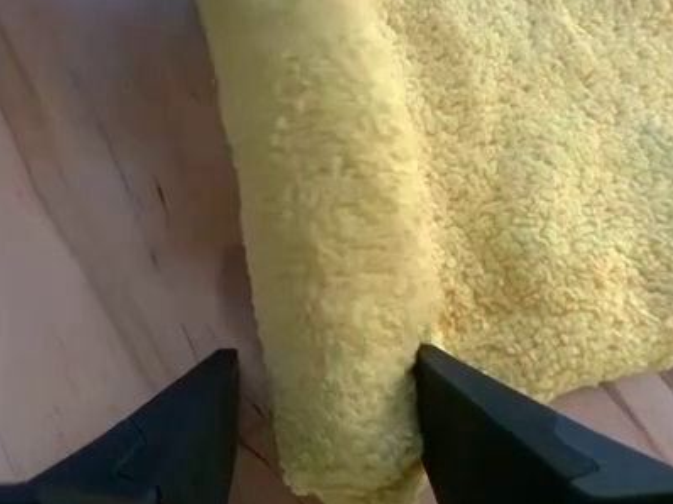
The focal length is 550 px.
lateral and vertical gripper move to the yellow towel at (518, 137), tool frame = Right: 4.8 cm; up: 4.1 cm
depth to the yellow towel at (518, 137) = 13.3 cm
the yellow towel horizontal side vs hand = Right
